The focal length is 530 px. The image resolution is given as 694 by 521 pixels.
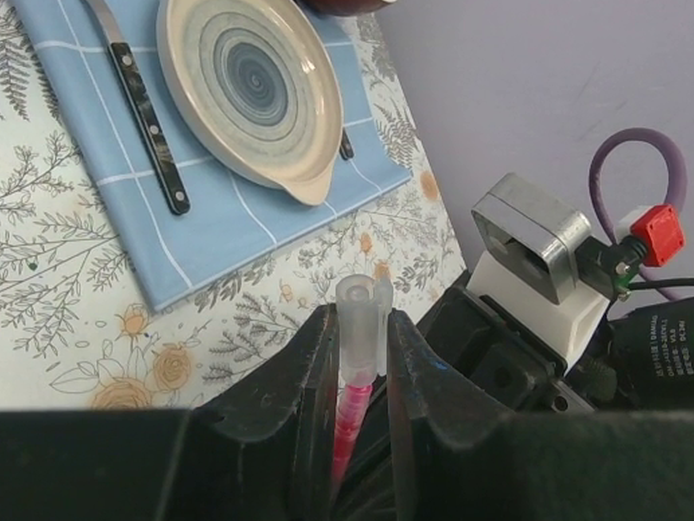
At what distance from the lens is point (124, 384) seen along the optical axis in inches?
12.32

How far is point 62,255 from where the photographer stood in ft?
0.985

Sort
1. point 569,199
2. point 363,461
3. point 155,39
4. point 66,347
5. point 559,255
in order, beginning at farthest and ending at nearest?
point 569,199 → point 155,39 → point 66,347 → point 363,461 → point 559,255

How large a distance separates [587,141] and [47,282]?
1.879ft

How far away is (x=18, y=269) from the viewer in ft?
0.921

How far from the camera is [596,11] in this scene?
560 mm

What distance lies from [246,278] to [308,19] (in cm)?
24.9

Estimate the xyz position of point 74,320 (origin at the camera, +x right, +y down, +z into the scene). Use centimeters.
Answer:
(-15.2, 3.3, 29.8)

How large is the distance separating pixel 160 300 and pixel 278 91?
21.7 cm

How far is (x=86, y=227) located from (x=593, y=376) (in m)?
0.285

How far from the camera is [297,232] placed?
16.81 inches

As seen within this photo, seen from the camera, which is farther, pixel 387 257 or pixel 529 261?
pixel 387 257

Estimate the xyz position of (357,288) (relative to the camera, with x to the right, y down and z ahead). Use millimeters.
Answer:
(3, 7, 143)

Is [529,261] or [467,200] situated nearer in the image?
[529,261]

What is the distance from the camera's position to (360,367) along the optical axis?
0.155 meters

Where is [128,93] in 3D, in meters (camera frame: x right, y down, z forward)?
(-0.140, -0.107, 0.341)

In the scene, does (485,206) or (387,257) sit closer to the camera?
(485,206)

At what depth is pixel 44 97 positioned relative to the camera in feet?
1.012

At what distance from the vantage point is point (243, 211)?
0.404 meters

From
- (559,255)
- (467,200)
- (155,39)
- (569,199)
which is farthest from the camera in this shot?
(467,200)

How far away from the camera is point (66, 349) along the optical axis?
0.957 feet

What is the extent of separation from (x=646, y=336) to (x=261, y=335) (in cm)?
26.1

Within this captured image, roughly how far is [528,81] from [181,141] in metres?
0.436
